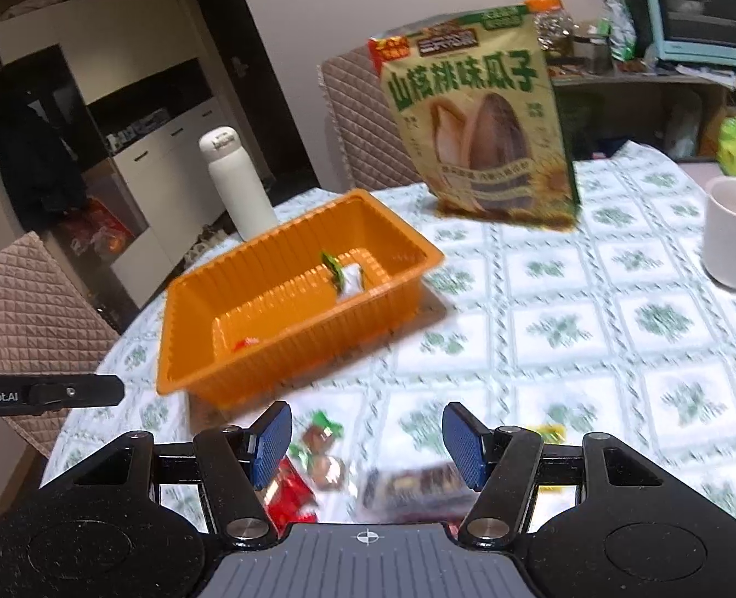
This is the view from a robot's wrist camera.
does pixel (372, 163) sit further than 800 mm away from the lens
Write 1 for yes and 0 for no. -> 1
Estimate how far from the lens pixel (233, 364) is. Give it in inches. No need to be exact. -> Around 13 in.
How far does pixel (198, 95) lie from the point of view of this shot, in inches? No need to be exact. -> About 103 in.
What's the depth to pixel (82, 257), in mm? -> About 2009 mm.
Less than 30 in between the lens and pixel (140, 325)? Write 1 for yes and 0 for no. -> 1
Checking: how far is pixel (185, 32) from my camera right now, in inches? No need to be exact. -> 94 in from the camera.
